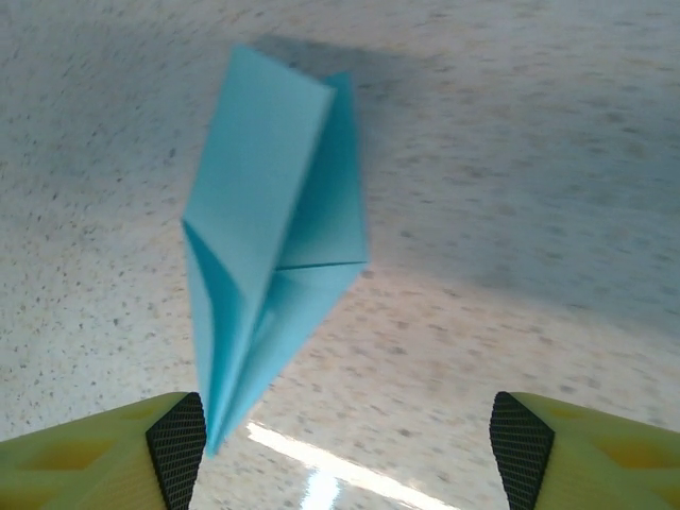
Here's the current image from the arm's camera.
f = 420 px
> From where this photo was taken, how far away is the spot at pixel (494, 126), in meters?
That's 0.185 m.
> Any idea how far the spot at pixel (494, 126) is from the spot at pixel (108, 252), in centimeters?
Around 22.7 cm, point to point.
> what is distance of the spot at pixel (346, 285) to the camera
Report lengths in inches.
About 7.9 in.
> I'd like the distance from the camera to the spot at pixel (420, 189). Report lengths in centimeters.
The camera is 19.4 cm from the spot at pixel (420, 189).
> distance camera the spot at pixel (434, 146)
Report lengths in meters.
0.193 m or so.
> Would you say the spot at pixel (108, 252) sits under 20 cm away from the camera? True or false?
false
